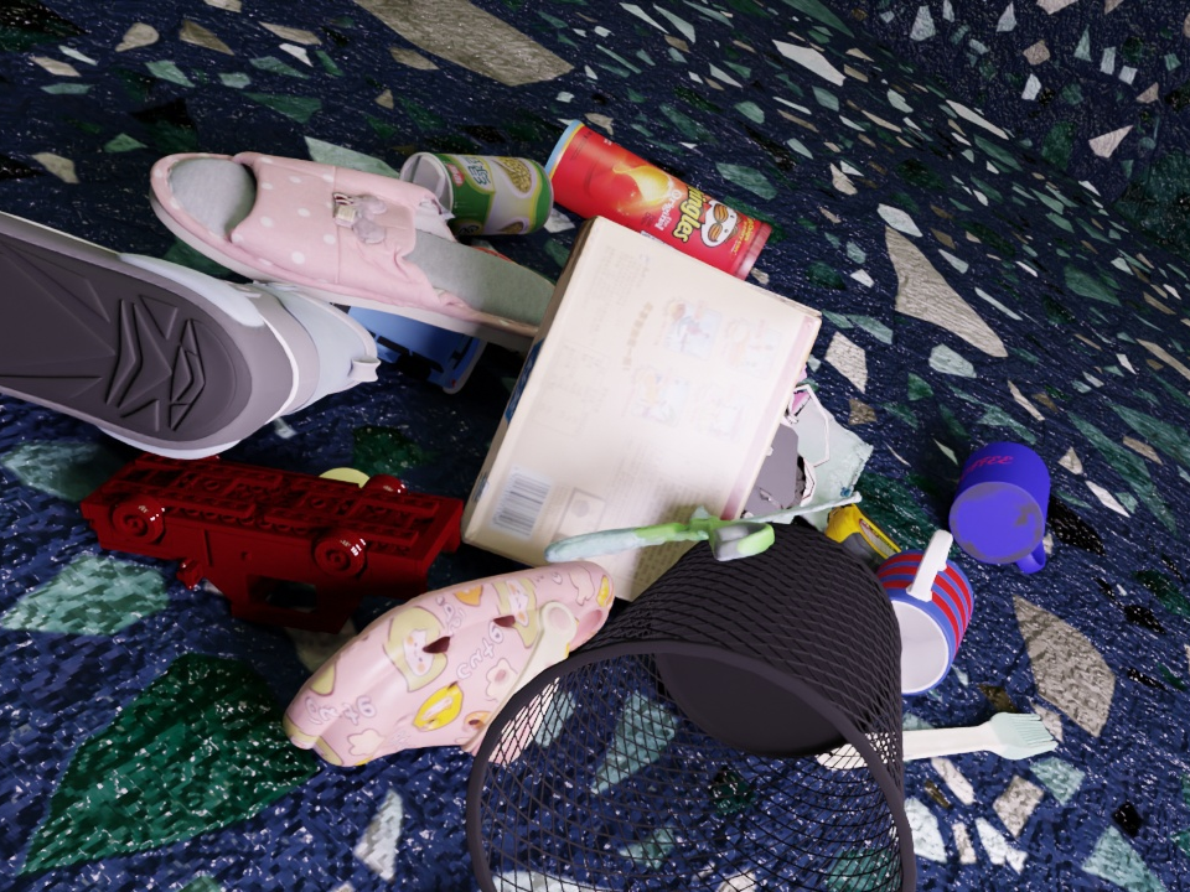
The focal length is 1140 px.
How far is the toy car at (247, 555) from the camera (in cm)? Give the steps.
Edges: (81, 507), (457, 548)
Real span parallel to the image plane ≈ 19.1 cm
Span in pixels = sqrt((457 - 81)^2 + (548 - 507)^2) = 378 px
Distance from the camera = focal length * real span / span in pixels = 1140 * 19.1 / 378 = 57.6 cm
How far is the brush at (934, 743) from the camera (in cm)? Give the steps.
Edges: (818, 755), (1057, 743)
Real span parallel to the image plane ≈ 16.0 cm
Span in pixels = sqrt((1057 - 818)^2 + (755 - 743)^2) = 239 px
Distance from the camera = focal length * real span / span in pixels = 1140 * 16.0 / 239 = 76.3 cm
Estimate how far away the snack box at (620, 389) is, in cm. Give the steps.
Edges: (660, 240), (526, 564)
Real span parallel to the image plane ≈ 21.5 cm
Span in pixels = sqrt((660 - 526)^2 + (564 - 240)^2) = 351 px
Distance from the camera = focal length * real span / span in pixels = 1140 * 21.5 / 351 = 69.8 cm
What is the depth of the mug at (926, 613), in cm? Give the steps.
Edges: (903, 551), (932, 688)
Real span parallel to the image plane ≈ 9.7 cm
Span in pixels = sqrt((932 - 903)^2 + (688 - 551)^2) = 140 px
Distance from the camera = focal length * real span / span in pixels = 1140 * 9.7 / 140 = 79.0 cm
